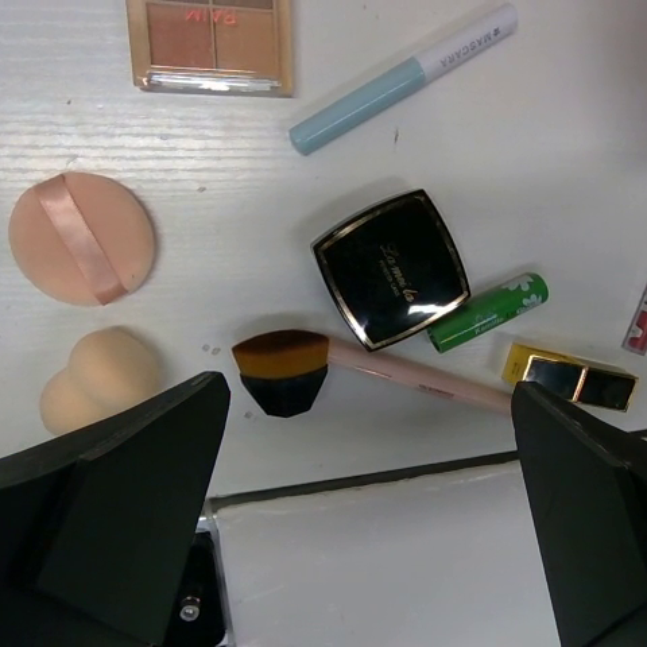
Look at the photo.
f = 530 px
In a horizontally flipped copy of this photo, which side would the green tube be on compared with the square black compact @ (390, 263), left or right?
left

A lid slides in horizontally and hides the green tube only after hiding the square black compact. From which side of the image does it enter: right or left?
left

